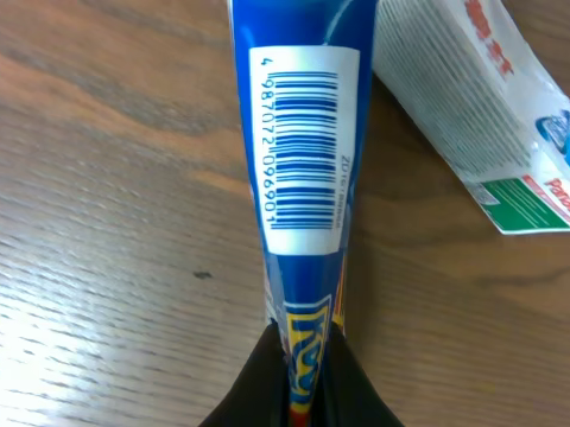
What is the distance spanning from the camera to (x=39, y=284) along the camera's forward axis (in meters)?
0.153

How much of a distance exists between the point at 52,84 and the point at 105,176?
0.039 metres

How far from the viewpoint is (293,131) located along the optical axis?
0.215 feet

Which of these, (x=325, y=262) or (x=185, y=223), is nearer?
(x=325, y=262)

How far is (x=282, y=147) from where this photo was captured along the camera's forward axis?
0.066 metres

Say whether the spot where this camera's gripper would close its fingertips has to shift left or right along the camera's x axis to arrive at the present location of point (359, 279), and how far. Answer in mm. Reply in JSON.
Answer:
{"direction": "right", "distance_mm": 30}

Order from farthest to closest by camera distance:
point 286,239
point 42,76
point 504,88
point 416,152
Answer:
point 416,152 → point 42,76 → point 504,88 → point 286,239

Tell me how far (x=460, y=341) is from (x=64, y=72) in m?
0.209

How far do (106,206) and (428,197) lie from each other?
0.458ft

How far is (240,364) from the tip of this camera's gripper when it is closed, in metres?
0.083

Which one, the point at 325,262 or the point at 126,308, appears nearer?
the point at 325,262

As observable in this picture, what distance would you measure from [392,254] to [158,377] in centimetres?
11.5

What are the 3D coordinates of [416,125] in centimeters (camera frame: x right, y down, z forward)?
(5.9, -3.9, 16.9)

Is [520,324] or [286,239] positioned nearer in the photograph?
[286,239]

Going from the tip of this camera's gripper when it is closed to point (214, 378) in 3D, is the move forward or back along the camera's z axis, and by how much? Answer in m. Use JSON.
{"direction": "forward", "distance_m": 0.072}

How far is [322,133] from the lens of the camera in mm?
65

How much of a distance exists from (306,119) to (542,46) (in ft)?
0.603

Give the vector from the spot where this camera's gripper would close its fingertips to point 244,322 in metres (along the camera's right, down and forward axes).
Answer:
(-0.021, 0.012, 0.072)

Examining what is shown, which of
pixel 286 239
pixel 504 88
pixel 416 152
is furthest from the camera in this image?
pixel 416 152

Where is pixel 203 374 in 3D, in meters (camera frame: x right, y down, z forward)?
(-0.034, 0.069, 0.166)

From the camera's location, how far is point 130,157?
156 mm

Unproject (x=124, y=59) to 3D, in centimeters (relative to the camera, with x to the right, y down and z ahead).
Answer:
(-6.3, -6.1, 15.4)

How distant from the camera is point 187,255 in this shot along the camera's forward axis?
0.162m

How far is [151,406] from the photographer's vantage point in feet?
0.534

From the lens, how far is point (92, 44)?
151 mm

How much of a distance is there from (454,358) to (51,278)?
183 millimetres

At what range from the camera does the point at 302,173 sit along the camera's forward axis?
0.066m
